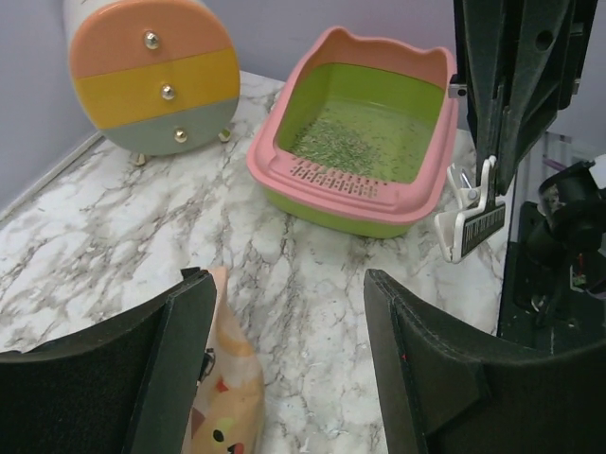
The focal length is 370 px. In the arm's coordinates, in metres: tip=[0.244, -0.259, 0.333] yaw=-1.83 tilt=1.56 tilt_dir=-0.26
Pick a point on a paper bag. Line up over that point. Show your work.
Paper bag: pixel (228, 411)
Where the gripper would land: (294, 436)
Error right in the picture: about -0.055 m
Error up in the picture: about -0.001 m
Picture right, in the arm's axes = (cos(yaw), sin(yaw)) = (cos(-1.83), sin(-1.83)) = (-0.256, -0.967)
Picture up, in the arm's axes = (-sin(yaw), cos(yaw)) = (0.967, -0.256)
Move = error right * picture right + error up * picture up = -0.055 * (-0.256, -0.967) + (-0.001) * (0.967, -0.256) = (0.013, 0.053) m
New position = tip + move = (0.244, -0.259) + (0.013, 0.053) = (0.257, -0.206) m
Length of the move = sqrt(0.013^2 + 0.053^2) = 0.055 m
Already lined up (within 0.02 m)? 0.055 >= 0.02, so no
